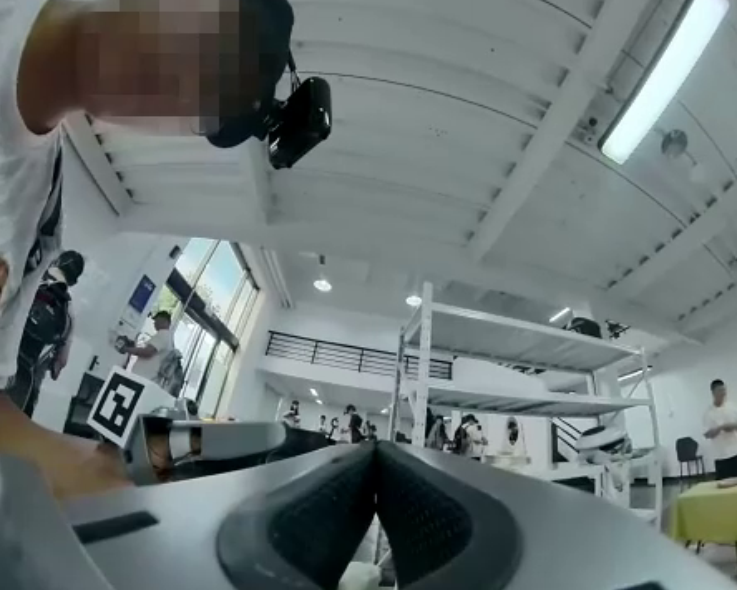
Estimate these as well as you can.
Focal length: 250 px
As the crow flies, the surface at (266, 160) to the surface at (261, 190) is 0.25 m.
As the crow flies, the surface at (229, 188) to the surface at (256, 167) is 0.59 m.
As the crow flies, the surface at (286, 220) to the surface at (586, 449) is 3.03 m.
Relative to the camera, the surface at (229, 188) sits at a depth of 2.16 m.
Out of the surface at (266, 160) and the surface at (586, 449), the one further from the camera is the surface at (266, 160).
